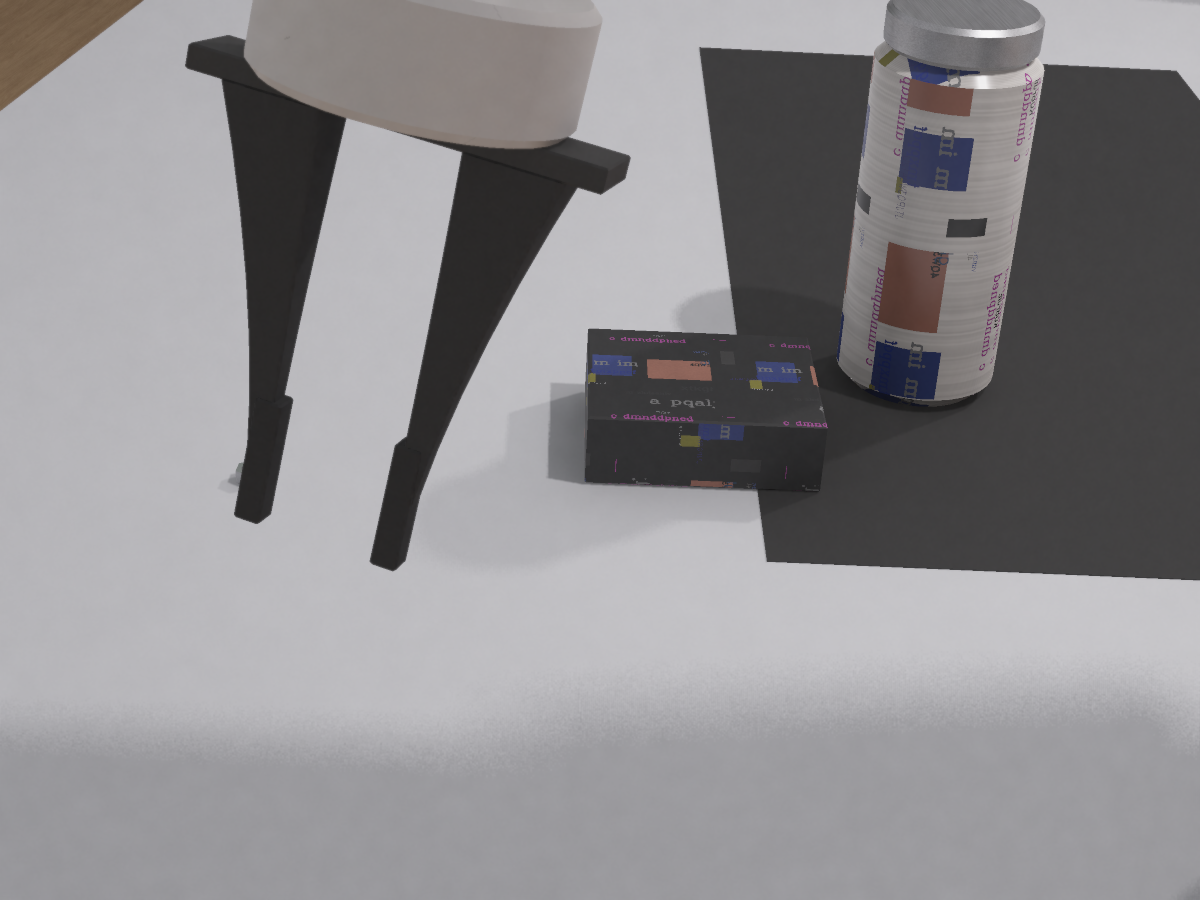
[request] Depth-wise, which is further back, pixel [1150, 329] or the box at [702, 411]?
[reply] pixel [1150, 329]
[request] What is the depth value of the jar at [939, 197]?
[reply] about 27.9 inches
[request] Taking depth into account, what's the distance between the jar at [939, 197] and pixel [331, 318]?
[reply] about 10.1 inches
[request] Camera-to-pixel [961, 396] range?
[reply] about 29.7 inches
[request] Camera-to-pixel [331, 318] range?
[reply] about 31.6 inches
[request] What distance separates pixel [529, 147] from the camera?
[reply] about 16.1 inches
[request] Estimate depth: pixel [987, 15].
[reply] about 27.5 inches
